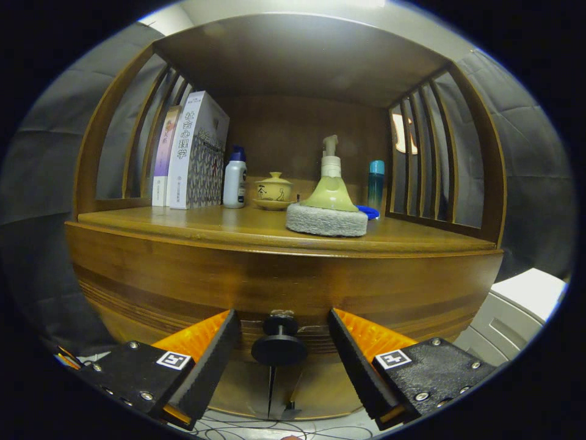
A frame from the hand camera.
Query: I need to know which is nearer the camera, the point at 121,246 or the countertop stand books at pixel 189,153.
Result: The point at 121,246.
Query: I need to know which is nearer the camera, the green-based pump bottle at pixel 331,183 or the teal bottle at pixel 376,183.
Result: The green-based pump bottle.
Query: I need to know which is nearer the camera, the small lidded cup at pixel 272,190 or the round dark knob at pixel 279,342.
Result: The round dark knob.
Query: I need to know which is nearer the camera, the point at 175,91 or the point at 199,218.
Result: The point at 199,218.
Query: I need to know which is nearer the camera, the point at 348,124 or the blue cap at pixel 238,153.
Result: The blue cap at pixel 238,153.
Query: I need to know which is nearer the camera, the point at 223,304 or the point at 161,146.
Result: The point at 223,304.
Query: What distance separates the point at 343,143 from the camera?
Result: Around 46.9 cm.
